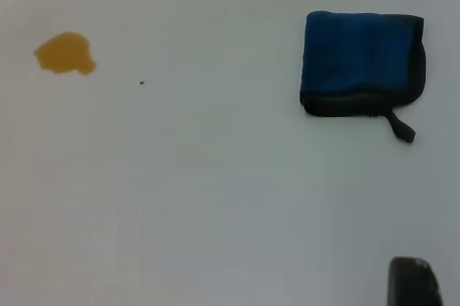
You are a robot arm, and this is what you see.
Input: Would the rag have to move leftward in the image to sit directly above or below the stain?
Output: yes
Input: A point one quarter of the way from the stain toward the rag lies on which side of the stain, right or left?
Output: right
